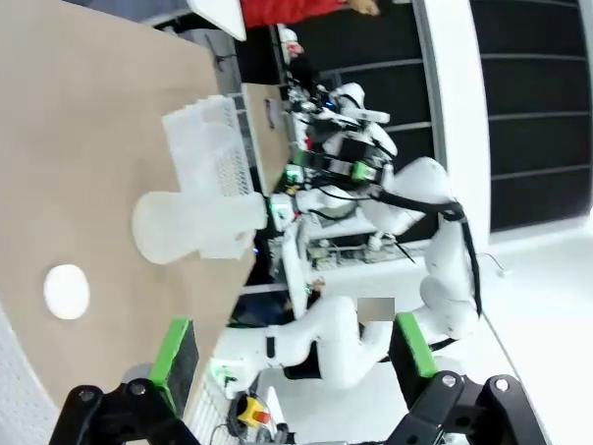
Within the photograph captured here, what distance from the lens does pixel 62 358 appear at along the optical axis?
26.2 cm

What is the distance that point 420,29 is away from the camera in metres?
3.846

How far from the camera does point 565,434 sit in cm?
175.2

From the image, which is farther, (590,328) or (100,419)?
(590,328)

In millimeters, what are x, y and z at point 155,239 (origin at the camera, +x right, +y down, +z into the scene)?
(-184, 22, 439)

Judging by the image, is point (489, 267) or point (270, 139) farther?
point (489, 267)

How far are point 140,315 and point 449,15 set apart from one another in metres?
4.578

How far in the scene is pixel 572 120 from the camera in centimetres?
369.0

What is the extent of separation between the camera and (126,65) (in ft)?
1.422

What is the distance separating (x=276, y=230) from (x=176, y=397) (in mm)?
1896

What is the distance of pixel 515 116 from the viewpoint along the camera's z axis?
3854 mm

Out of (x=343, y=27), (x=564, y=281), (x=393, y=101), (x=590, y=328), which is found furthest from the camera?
(x=393, y=101)

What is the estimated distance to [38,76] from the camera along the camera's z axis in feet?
0.865

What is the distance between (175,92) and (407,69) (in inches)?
167.70

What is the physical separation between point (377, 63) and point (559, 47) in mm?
2580

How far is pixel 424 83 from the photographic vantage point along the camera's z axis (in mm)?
4170

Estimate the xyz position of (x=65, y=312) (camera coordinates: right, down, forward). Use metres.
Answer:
(-0.214, 0.083, 0.272)

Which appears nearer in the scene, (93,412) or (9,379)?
(93,412)

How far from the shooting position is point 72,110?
0.320 m

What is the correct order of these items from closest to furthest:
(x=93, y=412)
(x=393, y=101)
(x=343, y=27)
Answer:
(x=93, y=412) < (x=343, y=27) < (x=393, y=101)

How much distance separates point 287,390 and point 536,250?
3.732 metres

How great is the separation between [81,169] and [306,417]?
3.013 meters

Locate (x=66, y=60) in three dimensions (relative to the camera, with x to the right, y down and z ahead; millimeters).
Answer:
(-254, -180, 305)
